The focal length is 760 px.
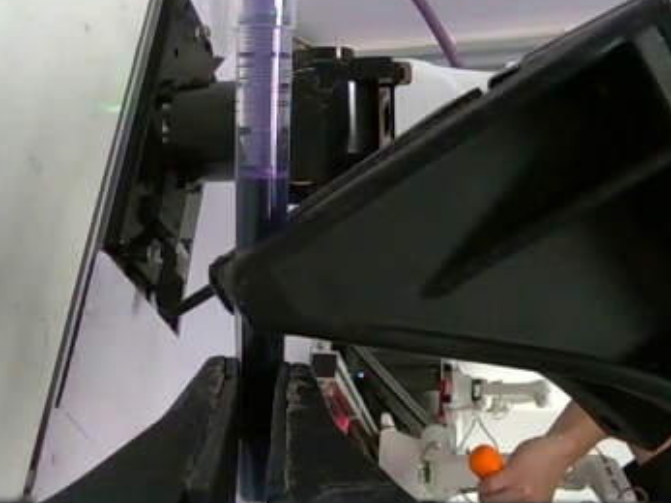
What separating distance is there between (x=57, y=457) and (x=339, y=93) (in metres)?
0.24

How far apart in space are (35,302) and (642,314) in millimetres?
285

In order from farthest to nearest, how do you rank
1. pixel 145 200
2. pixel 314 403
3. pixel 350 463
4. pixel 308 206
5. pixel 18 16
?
1. pixel 145 200
2. pixel 18 16
3. pixel 308 206
4. pixel 314 403
5. pixel 350 463

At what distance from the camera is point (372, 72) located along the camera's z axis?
16.46 inches

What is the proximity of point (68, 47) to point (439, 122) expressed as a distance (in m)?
0.30

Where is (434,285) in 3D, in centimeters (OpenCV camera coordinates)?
(1.7, 0.6, 13.3)

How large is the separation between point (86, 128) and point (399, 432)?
852 mm

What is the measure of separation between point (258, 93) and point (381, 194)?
0.03 m

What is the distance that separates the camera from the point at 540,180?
133mm

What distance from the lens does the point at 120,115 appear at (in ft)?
1.43

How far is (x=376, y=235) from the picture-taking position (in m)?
0.13

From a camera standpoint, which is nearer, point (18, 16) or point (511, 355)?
point (511, 355)

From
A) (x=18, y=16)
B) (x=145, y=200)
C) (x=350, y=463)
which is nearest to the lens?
(x=350, y=463)

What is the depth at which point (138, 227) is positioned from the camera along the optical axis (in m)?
0.44

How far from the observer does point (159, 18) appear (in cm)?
47.9

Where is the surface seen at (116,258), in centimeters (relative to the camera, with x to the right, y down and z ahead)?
(-12.3, 0.4, 42.1)

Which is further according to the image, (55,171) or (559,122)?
(55,171)

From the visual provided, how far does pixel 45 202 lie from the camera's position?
359 millimetres

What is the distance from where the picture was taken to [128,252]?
0.43 m

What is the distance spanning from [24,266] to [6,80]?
8.3 centimetres

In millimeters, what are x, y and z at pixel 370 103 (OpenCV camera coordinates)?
(18, -80, 420)

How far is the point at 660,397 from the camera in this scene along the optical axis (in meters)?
0.14
